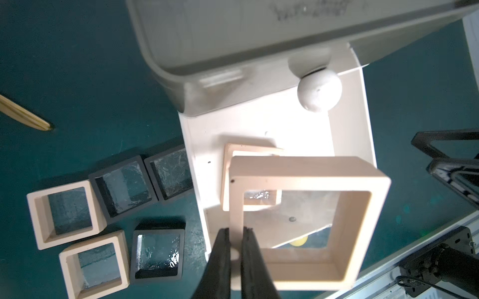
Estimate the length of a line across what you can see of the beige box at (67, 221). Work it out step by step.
Physical size ≈ 7.0 cm
Edges: (58, 186), (73, 240)
Size in the image = √((73 - 58)² + (240 - 186)²) = 56 px
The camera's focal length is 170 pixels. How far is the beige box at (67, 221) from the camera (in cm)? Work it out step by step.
Depth = focal length × physical size / size in the image = 170 × 7.0 / 56 = 21.2 cm
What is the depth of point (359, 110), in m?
0.181
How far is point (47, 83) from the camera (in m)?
0.226
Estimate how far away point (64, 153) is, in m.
0.229
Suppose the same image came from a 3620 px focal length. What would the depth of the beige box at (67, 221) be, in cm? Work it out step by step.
Depth = focal length × physical size / size in the image = 3620 × 7.0 / 56 = 452.5 cm
